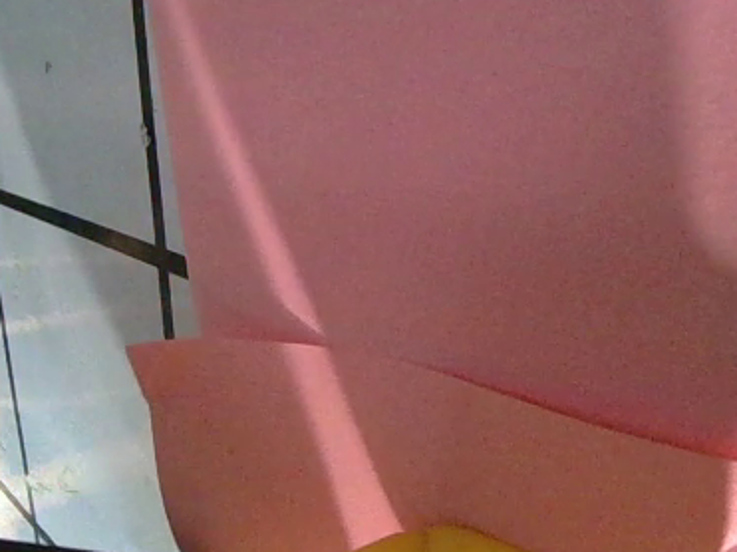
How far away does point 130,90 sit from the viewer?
13.3cm

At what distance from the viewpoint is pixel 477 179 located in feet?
0.26

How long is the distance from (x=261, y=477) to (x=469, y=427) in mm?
40

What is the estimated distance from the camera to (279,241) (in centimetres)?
10.8

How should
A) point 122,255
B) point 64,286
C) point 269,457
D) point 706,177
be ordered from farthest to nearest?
1. point 64,286
2. point 122,255
3. point 269,457
4. point 706,177

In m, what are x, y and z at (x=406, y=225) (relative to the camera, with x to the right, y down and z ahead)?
(0.004, -0.006, 0.088)

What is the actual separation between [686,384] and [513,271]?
0.02m

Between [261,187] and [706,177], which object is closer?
[706,177]

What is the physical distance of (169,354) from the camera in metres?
0.12

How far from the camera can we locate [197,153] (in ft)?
0.39

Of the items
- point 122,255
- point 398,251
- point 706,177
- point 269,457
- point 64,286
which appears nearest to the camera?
point 706,177

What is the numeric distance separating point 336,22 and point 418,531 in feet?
0.19

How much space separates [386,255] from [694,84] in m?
0.04

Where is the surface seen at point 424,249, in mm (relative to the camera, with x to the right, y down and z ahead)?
(6, -3, 86)

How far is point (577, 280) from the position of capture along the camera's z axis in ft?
0.23

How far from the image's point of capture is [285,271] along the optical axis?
108mm

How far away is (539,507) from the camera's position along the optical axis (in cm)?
8.0

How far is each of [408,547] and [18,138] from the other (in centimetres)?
13.9

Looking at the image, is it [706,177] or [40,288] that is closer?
[706,177]

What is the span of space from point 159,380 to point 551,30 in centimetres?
8.3

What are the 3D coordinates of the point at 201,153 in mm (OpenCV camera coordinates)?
(-25, -18, 119)

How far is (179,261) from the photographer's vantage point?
13.2cm

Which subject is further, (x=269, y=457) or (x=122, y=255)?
(x=122, y=255)
